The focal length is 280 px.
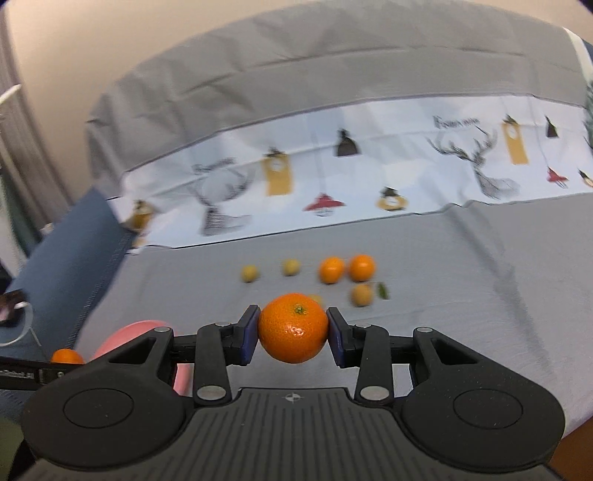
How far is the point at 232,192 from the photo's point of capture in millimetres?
648

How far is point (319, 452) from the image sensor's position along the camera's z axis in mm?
40

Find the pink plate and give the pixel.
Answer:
(145, 329)

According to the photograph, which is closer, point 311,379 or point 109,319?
point 311,379

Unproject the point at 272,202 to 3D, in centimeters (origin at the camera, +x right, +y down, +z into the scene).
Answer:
(-4.9, -10.3, 61.4)

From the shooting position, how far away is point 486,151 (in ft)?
1.690

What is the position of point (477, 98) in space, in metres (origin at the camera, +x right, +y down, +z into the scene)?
(0.458, -0.375, 0.510)

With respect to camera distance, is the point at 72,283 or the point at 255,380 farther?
the point at 72,283

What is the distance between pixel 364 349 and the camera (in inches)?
3.17

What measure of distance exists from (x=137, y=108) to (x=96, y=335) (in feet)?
1.814

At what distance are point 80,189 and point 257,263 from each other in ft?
3.204

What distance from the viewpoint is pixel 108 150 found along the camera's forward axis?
1.926 ft

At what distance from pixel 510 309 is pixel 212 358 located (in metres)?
0.381

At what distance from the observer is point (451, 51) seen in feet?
1.565

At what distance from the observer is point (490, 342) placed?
10.43 inches

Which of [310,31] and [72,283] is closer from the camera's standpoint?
[72,283]

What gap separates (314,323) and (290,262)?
12.91 inches

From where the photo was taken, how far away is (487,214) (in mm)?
419
